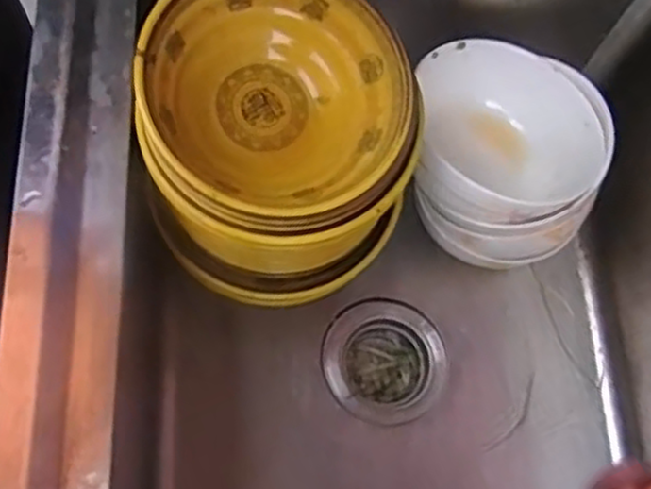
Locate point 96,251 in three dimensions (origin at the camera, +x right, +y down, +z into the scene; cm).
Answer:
(-13.9, 0.4, 44.7)

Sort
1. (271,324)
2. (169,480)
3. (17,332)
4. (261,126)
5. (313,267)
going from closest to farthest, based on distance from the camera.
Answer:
(17,332), (261,126), (313,267), (169,480), (271,324)

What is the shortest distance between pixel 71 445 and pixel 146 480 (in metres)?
0.218

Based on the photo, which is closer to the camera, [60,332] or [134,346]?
[60,332]

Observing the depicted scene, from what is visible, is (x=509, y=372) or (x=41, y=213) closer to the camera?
(x=41, y=213)

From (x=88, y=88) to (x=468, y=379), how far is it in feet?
1.367

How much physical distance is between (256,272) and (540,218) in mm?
217

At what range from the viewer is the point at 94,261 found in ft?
1.457

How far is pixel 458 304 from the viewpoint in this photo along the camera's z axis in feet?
2.352

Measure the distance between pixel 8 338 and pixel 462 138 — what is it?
15.71 inches

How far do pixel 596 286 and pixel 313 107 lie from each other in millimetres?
350

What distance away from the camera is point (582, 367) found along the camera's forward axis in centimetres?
70.5

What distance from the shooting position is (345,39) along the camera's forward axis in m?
0.511

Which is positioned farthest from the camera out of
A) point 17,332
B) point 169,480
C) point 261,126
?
point 169,480

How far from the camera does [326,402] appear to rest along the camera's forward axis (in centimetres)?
67.9

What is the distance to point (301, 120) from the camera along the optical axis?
51.8 cm

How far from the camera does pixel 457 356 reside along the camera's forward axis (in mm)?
698

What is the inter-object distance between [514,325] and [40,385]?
45.0cm

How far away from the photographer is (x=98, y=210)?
45.7 cm

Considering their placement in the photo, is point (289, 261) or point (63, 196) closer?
point (63, 196)

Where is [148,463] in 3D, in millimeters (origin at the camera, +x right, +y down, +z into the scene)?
(-146, 179, 616)

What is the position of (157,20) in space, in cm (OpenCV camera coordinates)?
(-10.4, -13.8, 45.3)

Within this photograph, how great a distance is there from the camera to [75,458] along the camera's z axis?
409 millimetres
